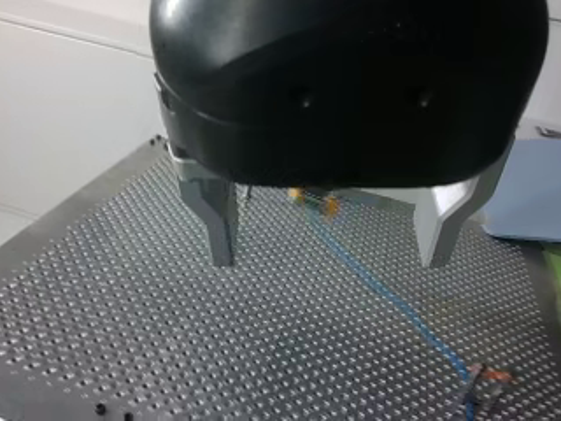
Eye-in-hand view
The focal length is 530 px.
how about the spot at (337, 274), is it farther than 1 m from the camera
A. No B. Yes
A.
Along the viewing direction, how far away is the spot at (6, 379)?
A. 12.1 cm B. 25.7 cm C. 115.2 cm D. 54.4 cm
D.
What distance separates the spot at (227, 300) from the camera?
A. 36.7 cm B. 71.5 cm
B.
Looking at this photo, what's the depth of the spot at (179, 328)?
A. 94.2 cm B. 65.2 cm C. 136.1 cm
B.
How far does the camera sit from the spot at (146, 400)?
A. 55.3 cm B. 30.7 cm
A.
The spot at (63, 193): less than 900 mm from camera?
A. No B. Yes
A.
